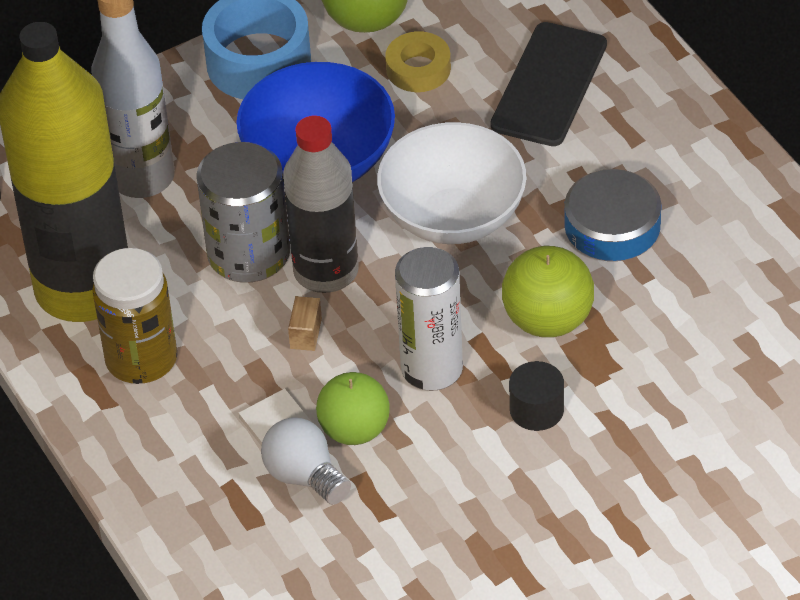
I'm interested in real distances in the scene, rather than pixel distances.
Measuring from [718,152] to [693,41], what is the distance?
1171mm

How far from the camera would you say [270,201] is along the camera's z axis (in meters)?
2.702

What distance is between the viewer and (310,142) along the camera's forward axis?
8.641ft

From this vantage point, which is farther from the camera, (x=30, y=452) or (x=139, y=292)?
(x=30, y=452)

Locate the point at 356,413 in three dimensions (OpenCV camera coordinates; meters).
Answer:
(-0.036, 0.094, 2.612)

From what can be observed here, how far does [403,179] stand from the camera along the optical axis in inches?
110.96

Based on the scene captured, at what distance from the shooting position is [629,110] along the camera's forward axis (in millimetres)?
2887

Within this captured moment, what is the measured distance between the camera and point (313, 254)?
272.3cm

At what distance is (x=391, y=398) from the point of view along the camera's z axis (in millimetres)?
2684

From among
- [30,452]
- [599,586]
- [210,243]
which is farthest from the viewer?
[30,452]

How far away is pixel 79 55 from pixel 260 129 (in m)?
1.213

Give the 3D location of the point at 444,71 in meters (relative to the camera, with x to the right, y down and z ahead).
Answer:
(0.041, -0.211, 2.909)

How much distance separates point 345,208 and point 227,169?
109 mm

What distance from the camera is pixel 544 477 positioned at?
103.29 inches

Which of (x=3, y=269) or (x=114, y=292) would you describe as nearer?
(x=114, y=292)

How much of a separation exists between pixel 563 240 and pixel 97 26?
4.629 feet

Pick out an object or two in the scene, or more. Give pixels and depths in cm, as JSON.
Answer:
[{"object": "bottle", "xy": [133, 103], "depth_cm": 274.8}]

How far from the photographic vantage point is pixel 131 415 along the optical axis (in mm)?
2683
